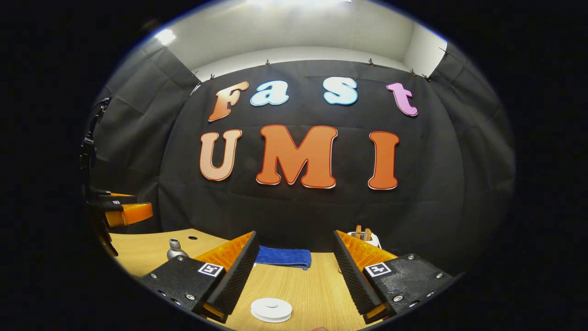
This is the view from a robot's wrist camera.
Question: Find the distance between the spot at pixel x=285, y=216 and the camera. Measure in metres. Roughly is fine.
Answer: Its depth is about 0.64 metres.

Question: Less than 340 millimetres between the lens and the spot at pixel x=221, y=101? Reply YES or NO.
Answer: NO

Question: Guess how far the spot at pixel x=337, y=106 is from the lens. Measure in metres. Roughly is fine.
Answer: It's about 0.66 metres away.

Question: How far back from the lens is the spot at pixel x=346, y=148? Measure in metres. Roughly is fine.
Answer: 0.62 metres.

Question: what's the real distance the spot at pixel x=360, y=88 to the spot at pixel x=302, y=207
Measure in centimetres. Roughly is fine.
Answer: About 81 centimetres, straight-line.

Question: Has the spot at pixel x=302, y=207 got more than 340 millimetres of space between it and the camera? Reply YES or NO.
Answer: YES

